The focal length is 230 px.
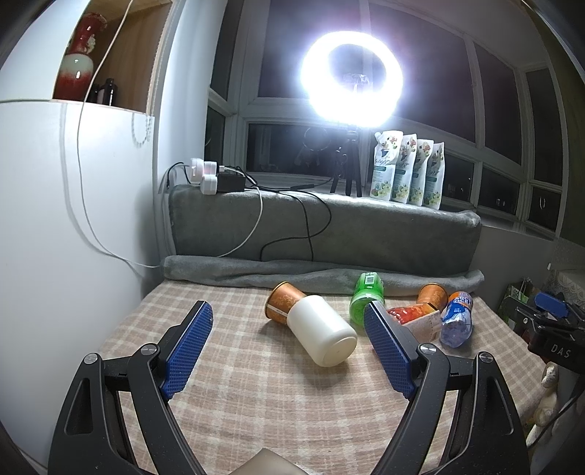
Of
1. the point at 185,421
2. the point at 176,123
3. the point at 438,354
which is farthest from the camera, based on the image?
the point at 176,123

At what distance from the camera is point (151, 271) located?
505 millimetres

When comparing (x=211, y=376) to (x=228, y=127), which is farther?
(x=228, y=127)

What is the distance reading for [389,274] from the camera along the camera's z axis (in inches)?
18.81

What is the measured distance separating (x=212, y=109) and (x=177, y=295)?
0.85m

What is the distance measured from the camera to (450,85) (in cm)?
94.3

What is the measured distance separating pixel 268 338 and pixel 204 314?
0.27 m

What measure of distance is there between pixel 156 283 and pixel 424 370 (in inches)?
24.56

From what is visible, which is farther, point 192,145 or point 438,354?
point 192,145

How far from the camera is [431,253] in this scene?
49.8cm

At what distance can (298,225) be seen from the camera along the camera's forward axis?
492 millimetres

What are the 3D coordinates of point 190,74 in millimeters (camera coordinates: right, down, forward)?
(-303, -521, 502)

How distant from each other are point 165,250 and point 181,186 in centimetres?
17.3

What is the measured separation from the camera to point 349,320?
398 mm

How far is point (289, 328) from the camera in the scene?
0.37 m

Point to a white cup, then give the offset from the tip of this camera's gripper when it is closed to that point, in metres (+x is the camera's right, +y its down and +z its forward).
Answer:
(322, 331), offset (0.045, 0.082, 0.149)

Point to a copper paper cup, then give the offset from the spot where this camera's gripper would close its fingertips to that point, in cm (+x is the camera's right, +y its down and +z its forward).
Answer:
(283, 301), offset (-0.7, 5.9, 22.1)

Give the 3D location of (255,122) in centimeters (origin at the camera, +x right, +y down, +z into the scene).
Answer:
(-18.7, -68.1, 113.4)

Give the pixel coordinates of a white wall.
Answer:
[55, 238]

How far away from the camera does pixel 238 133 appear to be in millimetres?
1116
